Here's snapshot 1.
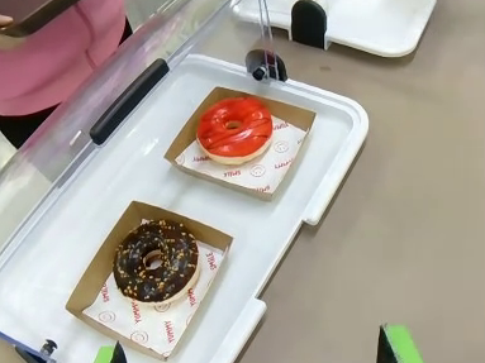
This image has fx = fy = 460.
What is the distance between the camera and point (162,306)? Looks like 44.8 cm.
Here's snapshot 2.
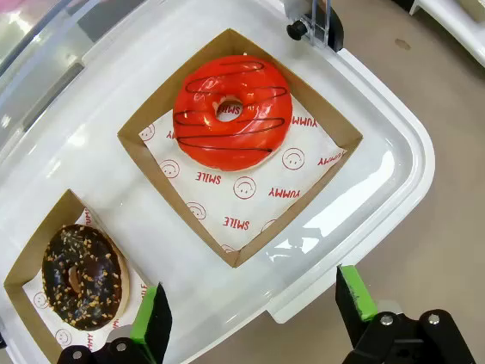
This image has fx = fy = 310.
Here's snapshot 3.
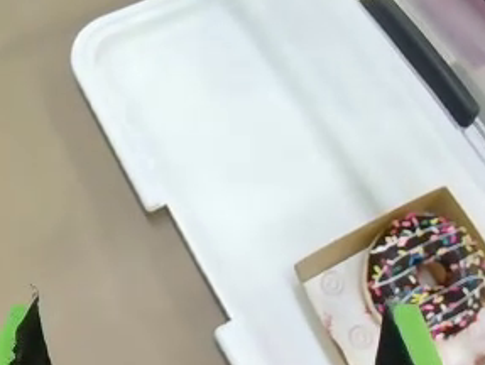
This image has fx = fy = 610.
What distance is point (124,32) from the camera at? The camera is 50.7 cm from point (124,32).
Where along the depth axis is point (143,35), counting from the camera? 51.5 cm, roughly.
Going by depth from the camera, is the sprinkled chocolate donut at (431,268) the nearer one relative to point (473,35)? no
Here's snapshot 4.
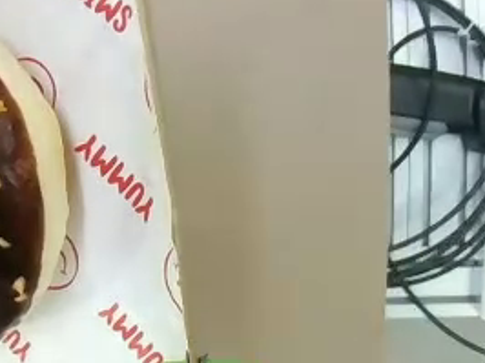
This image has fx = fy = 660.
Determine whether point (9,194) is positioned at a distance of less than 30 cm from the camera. yes
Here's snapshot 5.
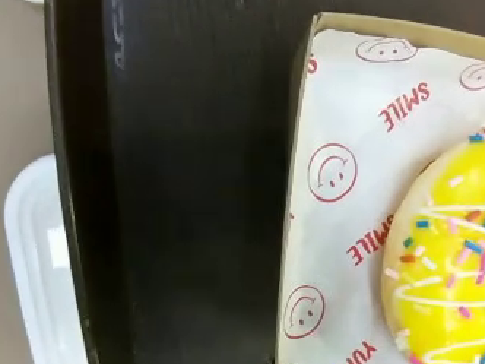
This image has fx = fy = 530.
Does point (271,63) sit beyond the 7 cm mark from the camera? yes
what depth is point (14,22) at 34.8 cm or so.
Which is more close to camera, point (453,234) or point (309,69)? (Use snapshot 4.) I'd say point (309,69).
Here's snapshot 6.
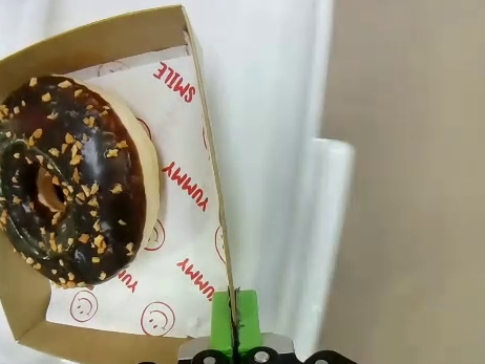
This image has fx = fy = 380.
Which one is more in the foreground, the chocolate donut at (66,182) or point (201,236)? The chocolate donut at (66,182) is in front.
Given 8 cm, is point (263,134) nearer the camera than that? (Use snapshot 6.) no
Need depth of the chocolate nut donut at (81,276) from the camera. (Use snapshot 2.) The depth is 21.4 cm.
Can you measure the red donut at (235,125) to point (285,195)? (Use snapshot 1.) Looks like 10.7 cm.
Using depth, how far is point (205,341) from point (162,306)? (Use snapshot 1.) About 5.7 cm apart.
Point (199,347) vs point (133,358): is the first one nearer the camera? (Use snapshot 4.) no
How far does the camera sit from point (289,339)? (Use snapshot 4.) Roughly 37.5 cm.
